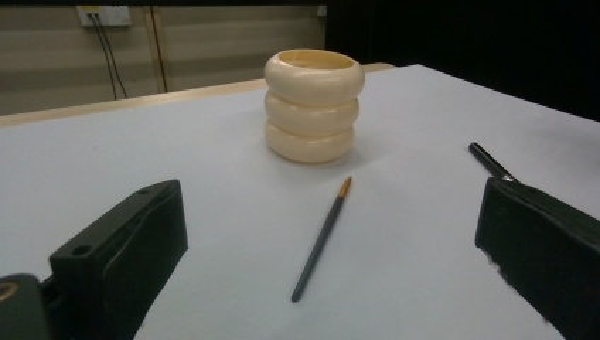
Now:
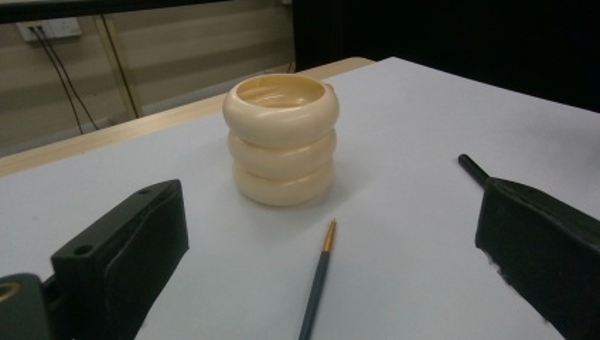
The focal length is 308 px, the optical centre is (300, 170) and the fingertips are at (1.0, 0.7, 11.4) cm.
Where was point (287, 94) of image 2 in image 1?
[320, 66]
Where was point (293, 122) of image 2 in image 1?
[324, 83]
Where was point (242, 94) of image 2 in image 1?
[281, 62]
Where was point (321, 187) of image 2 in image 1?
[341, 151]
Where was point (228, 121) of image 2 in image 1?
[268, 81]
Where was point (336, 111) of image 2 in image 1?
[361, 82]
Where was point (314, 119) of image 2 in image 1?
[342, 83]
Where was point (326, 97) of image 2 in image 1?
[354, 67]
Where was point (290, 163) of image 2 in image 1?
[317, 121]
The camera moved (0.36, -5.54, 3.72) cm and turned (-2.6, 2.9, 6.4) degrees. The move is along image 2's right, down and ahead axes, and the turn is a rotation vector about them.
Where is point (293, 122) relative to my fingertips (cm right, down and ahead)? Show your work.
In image 1: (324, 83)
Lens distortion: small
Corrected for the turn = (324, 83) rotated by (2.6, -2.9, -6.4) degrees = (298, 67)
Parallax in y = 67 - 122 = -55 px
Pixels from centre = 67 - 170 = -103 px
Depth = (focal length * move down - pixels from centre * move ahead) / parallax = (308 * (-5.54) - (-103) * 3.72) / (-55) = (-1706.32 - (-383.16)) / (-55) = -1323.16 / (-55) = 24.1 cm
Right of the camera = (x - centre x) * depth / focal length = (293 - 300) * 24.1 / 308 = -0.5 cm
Down from the camera = (y - centre y) * depth / focal length = (122 - 170) * 24.1 / 308 = -3.8 cm
From the fingertips = (right, down, depth) - fingertips = (-0.5, -3.8, 24.1) - (1.0, 0.7, 11.4) = (-1.5, -4.5, 12.7) cm
Between the fingers? no
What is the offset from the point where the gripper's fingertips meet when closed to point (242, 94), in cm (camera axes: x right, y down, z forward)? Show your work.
In image 1: (281, 62)
Lens distortion: small
Corrected for the turn = (281, 62) rotated by (2.6, -2.9, -6.4) degrees = (252, 49)
Parallax in y = 49 - 94 = -45 px
Pixels from centre = 49 - 170 = -121 px
Depth = (focal length * move down - pixels from centre * move ahead) / parallax = (308 * (-5.54) - (-121) * 3.72) / (-45) = (-1706.32 - (-450.12)) / (-45) = -1256.2 / (-45) = 27.9 cm
Right of the camera = (x - centre x) * depth / focal length = (242 - 300) * 27.9 / 308 = -5.3 cm
Down from the camera = (y - centre y) * depth / focal length = (94 - 170) * 27.9 / 308 = -6.9 cm
From the fingertips = (right, down, depth) - fingertips = (-5.3, -6.9, 27.9) - (1.0, 0.7, 11.4) = (-6.3, -7.6, 16.5) cm
Between the fingers? no
